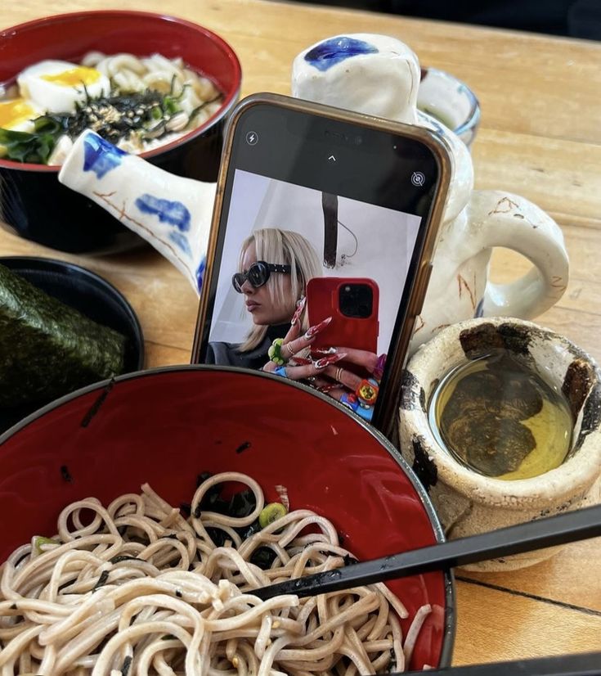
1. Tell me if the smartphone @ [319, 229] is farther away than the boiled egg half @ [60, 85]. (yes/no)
No
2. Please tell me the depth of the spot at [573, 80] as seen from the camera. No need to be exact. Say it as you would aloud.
Six hundred twenty millimetres
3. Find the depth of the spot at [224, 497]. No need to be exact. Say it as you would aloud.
Three hundred ninety-eight millimetres
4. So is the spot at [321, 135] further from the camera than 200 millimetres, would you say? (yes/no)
Yes
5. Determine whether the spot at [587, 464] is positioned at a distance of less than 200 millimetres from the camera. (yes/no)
No
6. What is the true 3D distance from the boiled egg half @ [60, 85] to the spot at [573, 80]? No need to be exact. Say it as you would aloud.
Two hundred ninety-seven millimetres
